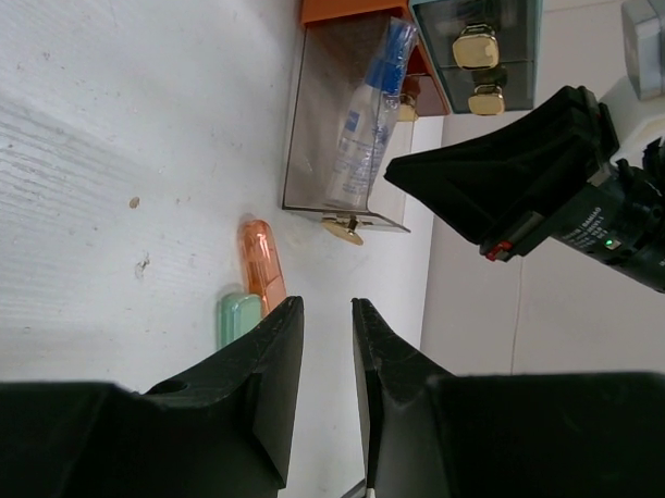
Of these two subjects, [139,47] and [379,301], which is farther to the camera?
[379,301]

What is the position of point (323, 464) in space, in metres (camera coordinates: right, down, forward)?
(-0.007, 0.187, 0.362)

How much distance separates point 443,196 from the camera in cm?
28.3

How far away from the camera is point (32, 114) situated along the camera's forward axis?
143 millimetres

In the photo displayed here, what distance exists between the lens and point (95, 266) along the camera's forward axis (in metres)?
0.17

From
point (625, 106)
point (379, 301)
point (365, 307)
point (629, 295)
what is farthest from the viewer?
point (629, 295)

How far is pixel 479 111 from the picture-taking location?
35.3 centimetres

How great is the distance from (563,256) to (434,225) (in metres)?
0.20

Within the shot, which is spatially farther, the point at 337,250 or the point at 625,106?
the point at 337,250

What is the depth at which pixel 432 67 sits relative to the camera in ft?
1.05

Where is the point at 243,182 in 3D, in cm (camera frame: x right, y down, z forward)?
(-5.1, -3.8, 24.5)

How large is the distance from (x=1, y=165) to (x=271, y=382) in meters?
0.11

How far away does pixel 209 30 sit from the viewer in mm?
214

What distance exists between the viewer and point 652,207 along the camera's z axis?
243 millimetres

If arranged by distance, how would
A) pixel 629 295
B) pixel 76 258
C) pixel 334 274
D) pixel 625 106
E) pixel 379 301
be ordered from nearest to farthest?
pixel 76 258, pixel 625 106, pixel 334 274, pixel 379 301, pixel 629 295

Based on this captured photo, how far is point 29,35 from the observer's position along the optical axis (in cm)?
14.1

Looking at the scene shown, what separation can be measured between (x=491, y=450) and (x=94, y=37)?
189 mm

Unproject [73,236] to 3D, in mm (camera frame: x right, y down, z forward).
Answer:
(-95, -5, 157)

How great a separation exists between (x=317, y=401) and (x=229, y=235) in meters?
0.18

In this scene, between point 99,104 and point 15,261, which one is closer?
point 15,261

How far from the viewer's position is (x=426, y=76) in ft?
1.10

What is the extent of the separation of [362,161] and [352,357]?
7.88 inches

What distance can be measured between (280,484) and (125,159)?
13.8 centimetres
